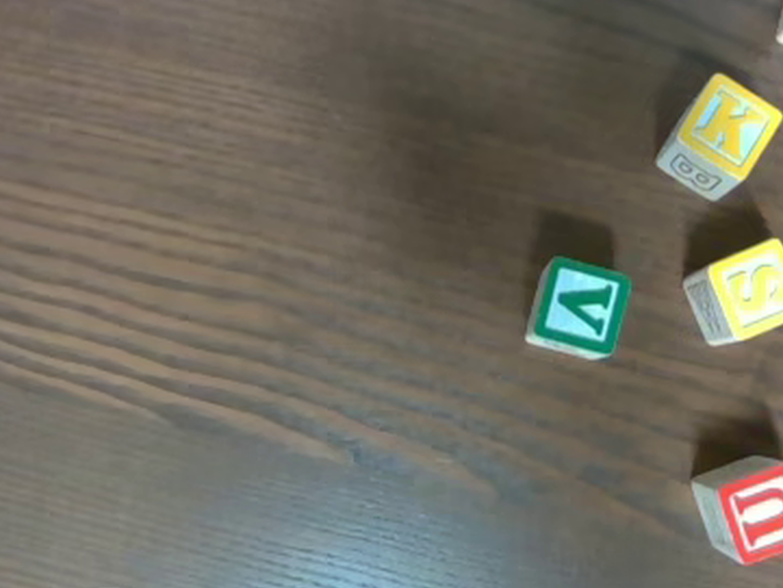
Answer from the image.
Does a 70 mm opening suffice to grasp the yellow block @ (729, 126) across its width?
yep
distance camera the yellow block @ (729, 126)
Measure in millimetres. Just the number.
260
